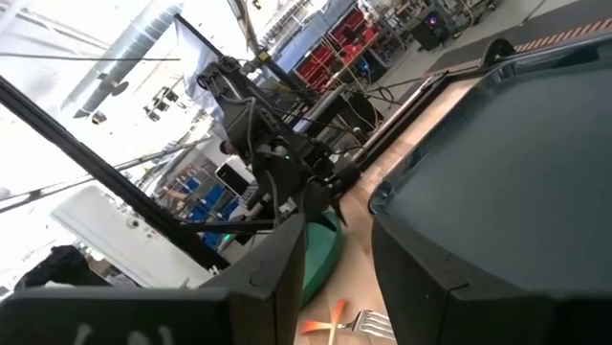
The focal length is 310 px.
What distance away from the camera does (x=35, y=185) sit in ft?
12.141

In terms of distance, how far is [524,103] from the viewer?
18.17 inches

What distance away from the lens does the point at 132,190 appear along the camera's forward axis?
2.495 feet

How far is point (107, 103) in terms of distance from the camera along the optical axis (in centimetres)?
432.9

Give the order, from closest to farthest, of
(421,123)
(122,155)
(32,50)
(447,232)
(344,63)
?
(447,232) < (421,123) < (32,50) < (122,155) < (344,63)

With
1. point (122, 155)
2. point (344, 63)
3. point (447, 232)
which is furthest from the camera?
point (344, 63)

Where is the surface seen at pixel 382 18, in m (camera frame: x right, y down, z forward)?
(1.208, -2.587, 5.084)

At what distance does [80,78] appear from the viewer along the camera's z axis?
3.944 metres

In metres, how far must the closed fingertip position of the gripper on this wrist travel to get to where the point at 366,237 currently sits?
0.467

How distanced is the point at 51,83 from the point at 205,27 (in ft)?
6.502

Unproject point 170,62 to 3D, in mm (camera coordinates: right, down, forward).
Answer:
(-2030, -1659, 4522)

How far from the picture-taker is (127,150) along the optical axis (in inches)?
177.43

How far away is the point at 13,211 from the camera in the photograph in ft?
11.811

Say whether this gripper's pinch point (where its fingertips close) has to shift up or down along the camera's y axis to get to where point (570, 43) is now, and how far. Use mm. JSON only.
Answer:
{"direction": "up", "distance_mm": 204}

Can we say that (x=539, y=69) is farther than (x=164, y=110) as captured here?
No

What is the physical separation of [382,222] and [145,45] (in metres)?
5.000

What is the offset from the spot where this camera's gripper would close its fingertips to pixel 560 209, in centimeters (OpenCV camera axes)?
(21.8, 1.1, 17.1)

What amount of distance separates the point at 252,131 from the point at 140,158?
15.356 ft

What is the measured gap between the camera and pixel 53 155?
381.0cm

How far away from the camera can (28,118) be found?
64.7 cm

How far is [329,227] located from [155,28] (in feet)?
15.081

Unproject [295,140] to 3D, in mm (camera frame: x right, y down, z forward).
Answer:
(-33, -83, 719)

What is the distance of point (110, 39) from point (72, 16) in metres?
0.470

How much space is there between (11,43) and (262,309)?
15.386ft

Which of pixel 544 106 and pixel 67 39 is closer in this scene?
pixel 544 106

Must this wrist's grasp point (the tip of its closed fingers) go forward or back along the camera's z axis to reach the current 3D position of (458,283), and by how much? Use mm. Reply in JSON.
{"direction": "back", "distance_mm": 49}
